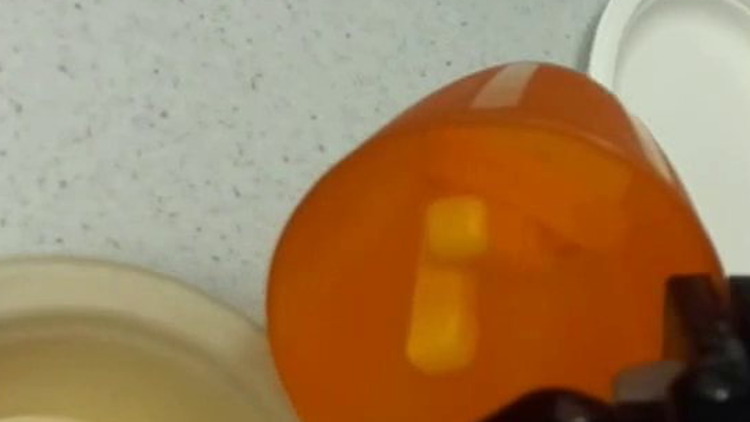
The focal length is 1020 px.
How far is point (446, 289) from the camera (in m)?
0.18
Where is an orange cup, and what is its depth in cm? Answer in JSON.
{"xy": [485, 242], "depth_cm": 17.6}
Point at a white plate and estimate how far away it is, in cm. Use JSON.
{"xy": [707, 68], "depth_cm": 47.9}
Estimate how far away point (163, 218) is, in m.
0.29
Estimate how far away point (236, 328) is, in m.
0.26
